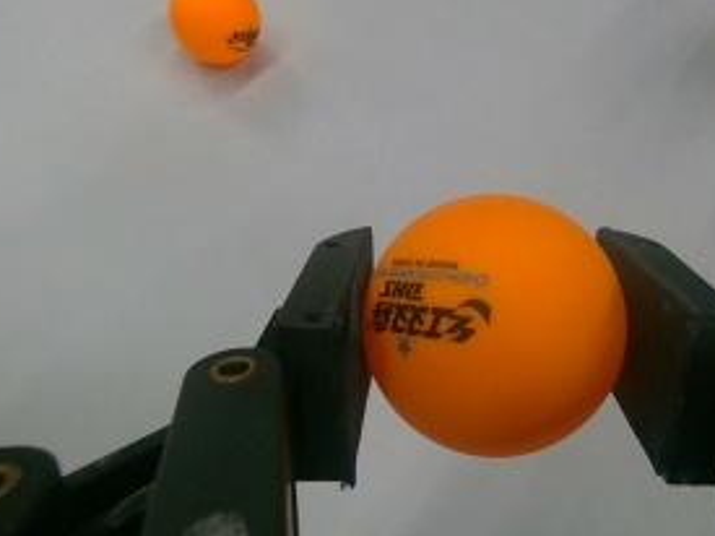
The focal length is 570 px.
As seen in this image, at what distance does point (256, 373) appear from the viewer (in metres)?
0.07

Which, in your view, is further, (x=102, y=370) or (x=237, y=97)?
(x=237, y=97)

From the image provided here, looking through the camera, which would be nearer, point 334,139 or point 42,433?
point 42,433

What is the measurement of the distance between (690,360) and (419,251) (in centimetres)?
4.1

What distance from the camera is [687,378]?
0.07 metres

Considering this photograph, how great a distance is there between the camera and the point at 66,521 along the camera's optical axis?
0.07m

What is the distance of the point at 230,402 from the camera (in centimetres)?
6.8

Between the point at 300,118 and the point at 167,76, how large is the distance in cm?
6.7

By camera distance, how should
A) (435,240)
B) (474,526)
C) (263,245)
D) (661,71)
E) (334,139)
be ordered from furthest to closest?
(661,71) → (334,139) → (263,245) → (474,526) → (435,240)

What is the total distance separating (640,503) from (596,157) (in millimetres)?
160

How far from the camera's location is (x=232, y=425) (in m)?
0.06

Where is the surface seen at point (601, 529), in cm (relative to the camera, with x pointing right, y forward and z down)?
(9.0, 19.9, 9.7)

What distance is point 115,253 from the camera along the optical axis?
24.2 cm

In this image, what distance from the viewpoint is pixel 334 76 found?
28.3cm

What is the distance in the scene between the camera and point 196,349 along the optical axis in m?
0.23

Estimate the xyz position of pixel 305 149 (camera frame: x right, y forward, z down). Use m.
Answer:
(-0.023, 0.265, -0.055)

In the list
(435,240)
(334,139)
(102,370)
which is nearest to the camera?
(435,240)

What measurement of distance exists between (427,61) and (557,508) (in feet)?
0.72

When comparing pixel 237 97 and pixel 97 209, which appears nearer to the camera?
pixel 97 209

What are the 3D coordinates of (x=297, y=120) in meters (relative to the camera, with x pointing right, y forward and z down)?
(-0.027, 0.271, -0.069)

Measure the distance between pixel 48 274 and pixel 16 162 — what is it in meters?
0.06

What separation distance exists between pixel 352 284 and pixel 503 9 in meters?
0.28

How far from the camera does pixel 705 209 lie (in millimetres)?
257
